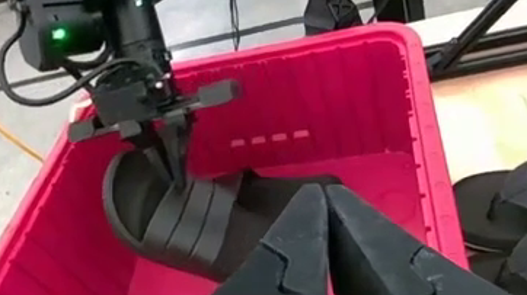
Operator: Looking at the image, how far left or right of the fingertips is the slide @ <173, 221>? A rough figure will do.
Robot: Left by 123 millimeters
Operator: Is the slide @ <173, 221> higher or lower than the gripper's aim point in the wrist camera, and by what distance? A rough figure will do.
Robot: Down by 219 millimeters
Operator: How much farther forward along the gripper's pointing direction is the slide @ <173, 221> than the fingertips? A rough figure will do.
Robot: About 337 millimeters
